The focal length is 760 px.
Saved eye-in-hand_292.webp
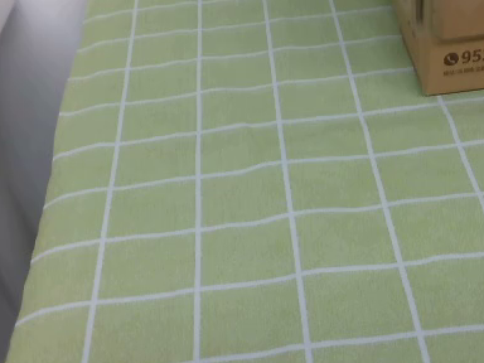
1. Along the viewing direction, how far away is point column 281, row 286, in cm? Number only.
35.3
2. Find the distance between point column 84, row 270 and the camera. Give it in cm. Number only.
37.8
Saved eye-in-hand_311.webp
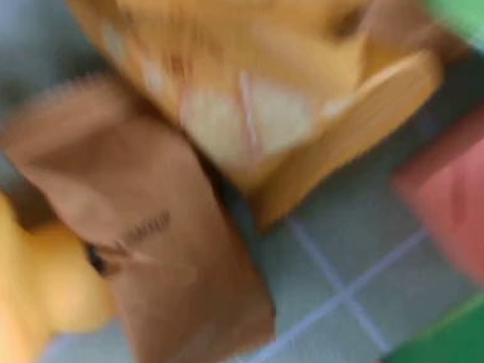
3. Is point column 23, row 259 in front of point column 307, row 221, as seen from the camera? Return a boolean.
true
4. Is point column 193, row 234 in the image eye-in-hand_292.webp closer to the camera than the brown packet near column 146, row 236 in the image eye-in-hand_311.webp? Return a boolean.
false
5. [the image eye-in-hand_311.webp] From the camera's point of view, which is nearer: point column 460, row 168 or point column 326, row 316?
point column 460, row 168
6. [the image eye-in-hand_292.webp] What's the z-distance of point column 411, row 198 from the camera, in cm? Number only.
38.7
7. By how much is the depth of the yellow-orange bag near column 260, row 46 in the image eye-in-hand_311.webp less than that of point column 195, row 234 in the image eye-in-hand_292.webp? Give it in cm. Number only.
20.6
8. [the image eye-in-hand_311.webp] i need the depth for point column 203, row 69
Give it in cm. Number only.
18.8
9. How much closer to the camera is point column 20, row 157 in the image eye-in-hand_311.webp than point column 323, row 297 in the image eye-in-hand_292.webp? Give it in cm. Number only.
15.2
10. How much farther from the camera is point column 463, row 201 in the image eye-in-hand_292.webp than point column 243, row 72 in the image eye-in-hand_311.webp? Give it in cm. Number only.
19.4
